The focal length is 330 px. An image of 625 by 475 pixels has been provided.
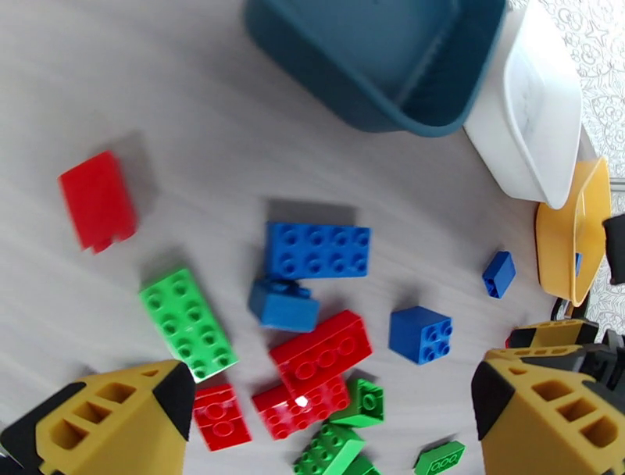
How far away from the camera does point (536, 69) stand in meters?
0.33

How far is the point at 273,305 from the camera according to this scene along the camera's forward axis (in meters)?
0.17

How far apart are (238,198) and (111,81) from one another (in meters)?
0.11

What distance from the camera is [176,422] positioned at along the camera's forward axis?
0.08m

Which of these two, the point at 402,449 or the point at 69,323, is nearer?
the point at 69,323

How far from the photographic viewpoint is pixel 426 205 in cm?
25.9

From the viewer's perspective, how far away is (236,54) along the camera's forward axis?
17.8cm

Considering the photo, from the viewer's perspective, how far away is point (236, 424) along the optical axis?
0.18 metres

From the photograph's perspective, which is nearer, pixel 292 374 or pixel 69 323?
pixel 69 323

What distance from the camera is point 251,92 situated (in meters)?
0.19

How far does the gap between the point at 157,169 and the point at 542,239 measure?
408 mm

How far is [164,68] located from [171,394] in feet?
0.56

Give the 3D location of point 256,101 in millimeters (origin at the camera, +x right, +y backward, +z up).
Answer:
(-40, -188, 80)

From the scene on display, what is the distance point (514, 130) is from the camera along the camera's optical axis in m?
0.21

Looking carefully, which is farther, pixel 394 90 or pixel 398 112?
pixel 394 90

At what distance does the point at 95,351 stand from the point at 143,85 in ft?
0.53

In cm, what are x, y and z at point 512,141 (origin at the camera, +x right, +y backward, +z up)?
(15.3, -22.1, 7.3)

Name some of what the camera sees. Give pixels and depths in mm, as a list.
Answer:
- long blue brick [318,250]: 194 mm
